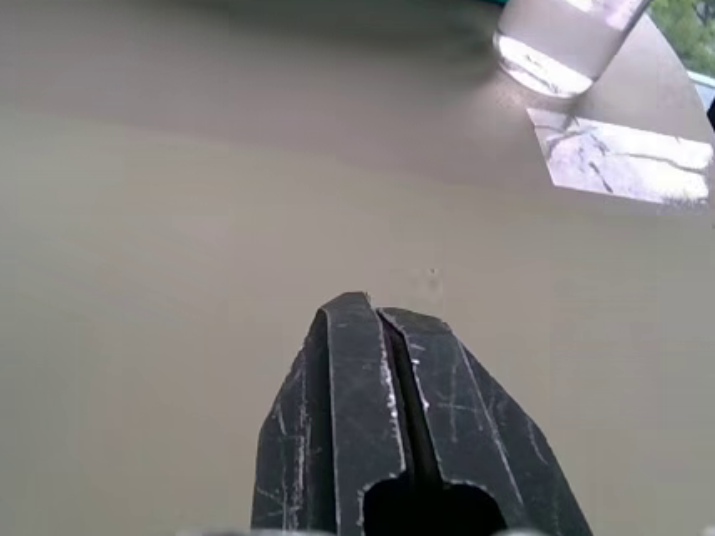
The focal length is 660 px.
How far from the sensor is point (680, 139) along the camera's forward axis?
40.0 centimetres

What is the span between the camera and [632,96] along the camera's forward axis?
41.8 centimetres

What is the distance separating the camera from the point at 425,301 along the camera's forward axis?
0.804ft

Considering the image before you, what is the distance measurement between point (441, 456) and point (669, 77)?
0.473 metres

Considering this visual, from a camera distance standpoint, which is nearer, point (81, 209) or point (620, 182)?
point (81, 209)

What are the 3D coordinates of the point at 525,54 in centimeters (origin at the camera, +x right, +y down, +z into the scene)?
(9.2, -11.7, 37.0)

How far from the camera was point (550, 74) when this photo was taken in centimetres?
37.4

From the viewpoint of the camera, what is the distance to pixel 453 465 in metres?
0.063

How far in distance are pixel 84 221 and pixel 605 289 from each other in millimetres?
208

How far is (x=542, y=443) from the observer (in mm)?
69

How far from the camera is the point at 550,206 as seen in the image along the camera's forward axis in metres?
0.311

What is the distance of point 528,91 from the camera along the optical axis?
379 millimetres

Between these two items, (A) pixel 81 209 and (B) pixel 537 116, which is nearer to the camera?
(A) pixel 81 209

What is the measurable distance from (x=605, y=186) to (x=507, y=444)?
0.976 feet

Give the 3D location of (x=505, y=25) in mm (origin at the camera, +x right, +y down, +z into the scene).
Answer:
(82, -134, 374)

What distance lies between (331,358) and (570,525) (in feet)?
0.098

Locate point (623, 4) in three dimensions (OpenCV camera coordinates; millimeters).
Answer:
(137, -136, 349)

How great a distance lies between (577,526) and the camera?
61mm

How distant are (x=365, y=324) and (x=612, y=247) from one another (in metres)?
0.251
